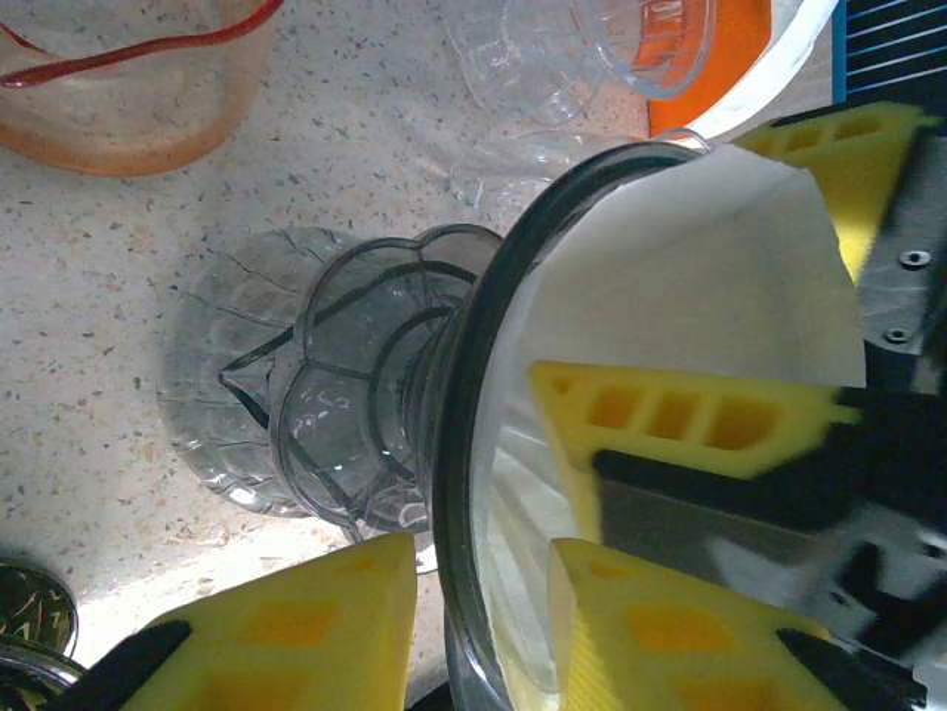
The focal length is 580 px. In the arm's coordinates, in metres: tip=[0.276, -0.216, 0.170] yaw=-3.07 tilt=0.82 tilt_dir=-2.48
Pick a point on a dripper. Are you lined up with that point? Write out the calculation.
Dripper: at (370, 385)
Spot straight below the gripper: (311, 484)
Error right in the image ~ 0.013 m
Error up in the image ~ 0.024 m
Image right, in the arm's axes = (cos(yaw), sin(yaw)) = (cos(-3.07), sin(-3.07)) = (-0.997, -0.072)
Image up, in the arm's axes = (-sin(yaw), cos(yaw)) = (0.072, -0.997)
Move = error right * image right + error up * image up = 0.013 * (-0.997, -0.072) + 0.024 * (0.072, -0.997) = (-0.011, -0.025) m
New position = tip + move = (0.276, -0.216) + (-0.011, -0.025) = (0.265, -0.241) m
Length of the move = sqrt((-0.011)**2 + (-0.025)**2) = 0.027 m
Lined up (within 0.02 m)? 0.027 >= 0.02, so no
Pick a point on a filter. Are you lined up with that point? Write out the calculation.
Filter: at (696, 282)
Spot straight below the gripper: (311, 484)
Error right in the image ~ 0.058 m
Error up in the image ~ 0.048 m
Image right, in the arm's axes = (cos(yaw), sin(yaw)) = (cos(-3.07), sin(-3.07)) = (-0.997, -0.072)
Image up, in the arm's axes = (-sin(yaw), cos(yaw)) = (0.072, -0.997)
Move = error right * image right + error up * image up = 0.058 * (-0.997, -0.072) + 0.048 * (0.072, -0.997) = (-0.054, -0.052) m
New position = tip + move = (0.276, -0.216) + (-0.054, -0.052) = (0.222, -0.268) m
Length of the move = sqrt((-0.054)**2 + (-0.052)**2) = 0.075 m
Lined up (within 0.02 m)? 0.075 >= 0.02, so no
